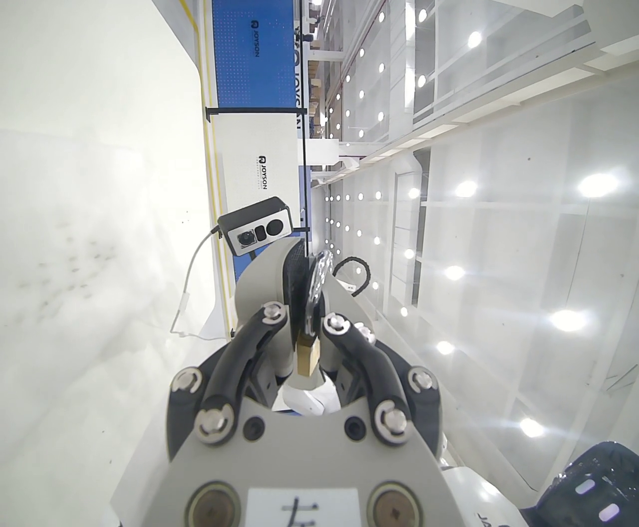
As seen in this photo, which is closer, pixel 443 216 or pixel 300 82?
pixel 300 82

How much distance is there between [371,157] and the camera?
17.281 ft

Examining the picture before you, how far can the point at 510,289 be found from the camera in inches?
130.92

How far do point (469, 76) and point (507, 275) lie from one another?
115.17 inches

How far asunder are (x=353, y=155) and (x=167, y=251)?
5.87 metres

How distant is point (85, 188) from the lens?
21.6cm

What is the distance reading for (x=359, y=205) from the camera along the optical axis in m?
6.57

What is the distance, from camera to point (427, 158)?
4.49 m

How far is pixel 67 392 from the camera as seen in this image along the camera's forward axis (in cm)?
19.1

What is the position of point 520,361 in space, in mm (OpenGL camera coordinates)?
(3065, -1407, -3292)

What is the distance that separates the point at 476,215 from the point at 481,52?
226.2 cm

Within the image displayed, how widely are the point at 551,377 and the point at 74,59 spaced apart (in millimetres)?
4717

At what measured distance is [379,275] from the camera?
6080 mm

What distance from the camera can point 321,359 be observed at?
97 mm

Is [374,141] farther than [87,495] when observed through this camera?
Yes

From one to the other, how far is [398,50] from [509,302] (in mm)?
4794

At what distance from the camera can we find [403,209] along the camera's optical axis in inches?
203.24

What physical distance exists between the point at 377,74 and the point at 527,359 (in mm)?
5965

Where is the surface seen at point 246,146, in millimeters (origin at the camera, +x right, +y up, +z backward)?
(-792, 1462, -2923)

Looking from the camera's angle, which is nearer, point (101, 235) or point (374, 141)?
point (101, 235)

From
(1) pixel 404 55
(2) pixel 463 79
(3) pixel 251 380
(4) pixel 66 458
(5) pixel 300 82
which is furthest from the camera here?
(1) pixel 404 55

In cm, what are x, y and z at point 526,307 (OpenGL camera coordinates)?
(300.0, -59.2, -315.6)

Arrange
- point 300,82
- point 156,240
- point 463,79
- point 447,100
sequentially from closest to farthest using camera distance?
point 156,240 < point 300,82 < point 463,79 < point 447,100
